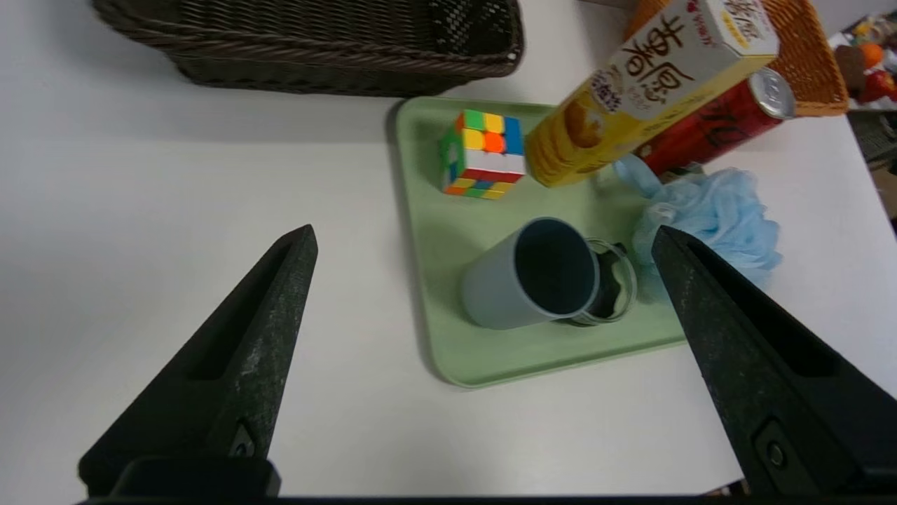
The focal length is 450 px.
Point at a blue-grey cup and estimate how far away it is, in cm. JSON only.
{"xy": [546, 253], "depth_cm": 35.7}
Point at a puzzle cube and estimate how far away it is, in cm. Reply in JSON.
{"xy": [481, 146], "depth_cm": 37.9}
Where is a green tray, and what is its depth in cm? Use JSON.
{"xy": [484, 356], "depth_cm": 39.0}
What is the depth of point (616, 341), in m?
0.44
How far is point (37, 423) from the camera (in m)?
0.28
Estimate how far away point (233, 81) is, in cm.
35.5
